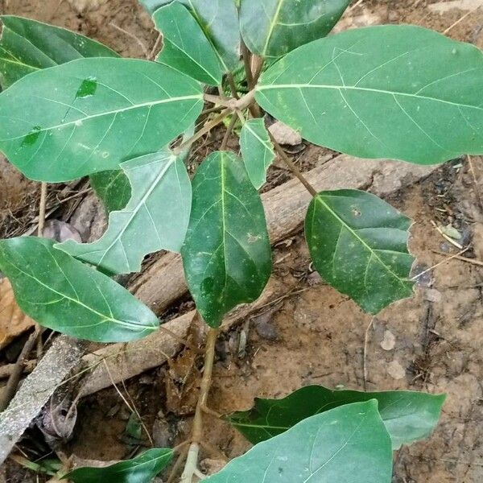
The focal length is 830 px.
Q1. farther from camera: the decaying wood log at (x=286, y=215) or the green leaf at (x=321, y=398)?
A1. the decaying wood log

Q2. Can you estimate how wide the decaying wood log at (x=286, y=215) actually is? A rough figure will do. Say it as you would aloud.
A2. six centimetres

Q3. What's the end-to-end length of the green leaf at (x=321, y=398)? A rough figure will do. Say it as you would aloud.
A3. twenty centimetres

